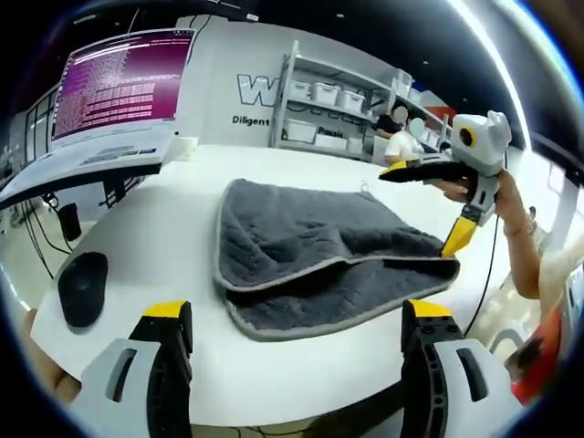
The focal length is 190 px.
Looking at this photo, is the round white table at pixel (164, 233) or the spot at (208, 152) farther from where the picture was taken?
The spot at (208, 152)
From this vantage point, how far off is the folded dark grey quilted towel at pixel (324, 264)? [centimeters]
18.2 centimeters
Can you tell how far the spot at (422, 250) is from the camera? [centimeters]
24.5 centimeters
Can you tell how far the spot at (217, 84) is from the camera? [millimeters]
1996 millimeters
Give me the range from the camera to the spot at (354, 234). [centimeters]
25.7 centimeters
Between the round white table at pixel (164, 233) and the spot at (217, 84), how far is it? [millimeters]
2700 millimeters
